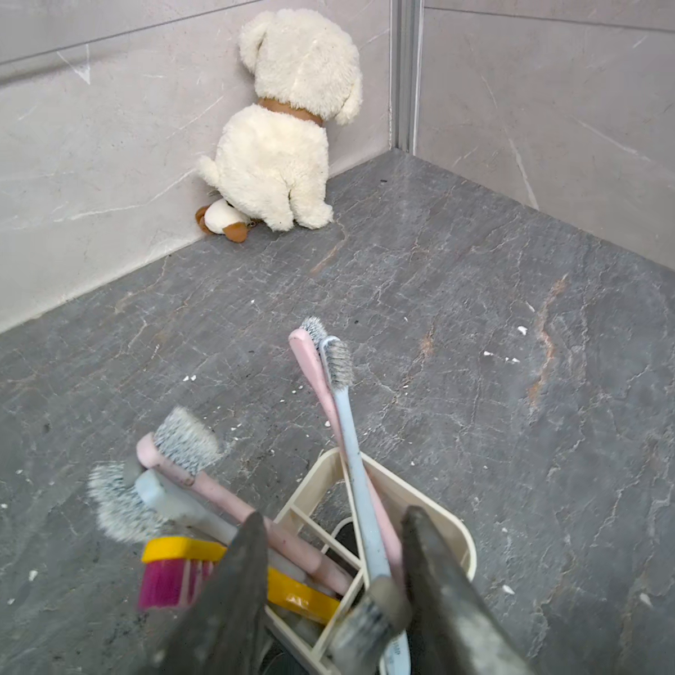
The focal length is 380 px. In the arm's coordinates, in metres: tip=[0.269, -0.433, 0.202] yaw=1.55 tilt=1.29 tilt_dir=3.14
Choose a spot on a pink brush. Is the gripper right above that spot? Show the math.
Pink brush: pixel (300, 338)
Where the gripper would land: (359, 660)
Offset right in the picture ≈ -0.016 m
Offset up in the picture ≈ 0.077 m
Picture right, in the arm's axes = (cos(yaw), sin(yaw)) = (cos(1.55), sin(1.55)) = (0.021, 1.000)
Picture up, in the arm's axes = (-sin(yaw), cos(yaw)) = (-1.000, 0.021)
Move = offset right × picture right + offset up × picture up = -0.016 × (0.021, 1.000) + 0.077 × (-1.000, 0.021) = (-0.077, -0.014) m
Target = tip + move = (0.269, -0.433) + (-0.077, -0.014) = (0.192, -0.447) m
Length of the move = √((-0.077)² + (-0.014)²) = 0.078 m
Lined up (within 0.02 m)? 0.078 ≥ 0.02, so no
